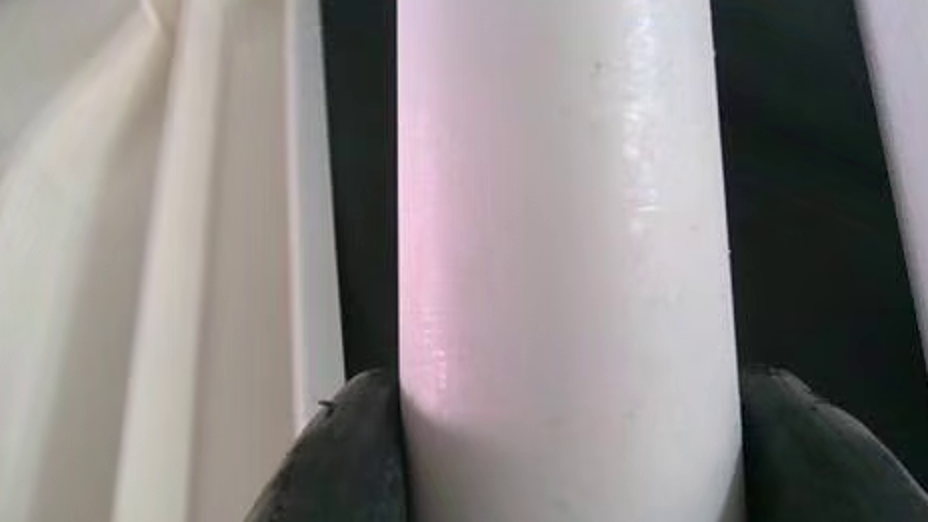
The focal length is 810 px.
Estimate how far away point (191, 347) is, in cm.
27.9
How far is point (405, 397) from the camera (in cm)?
8.1
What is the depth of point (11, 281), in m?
0.33
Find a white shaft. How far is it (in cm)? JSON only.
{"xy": [571, 381], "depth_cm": 7.1}
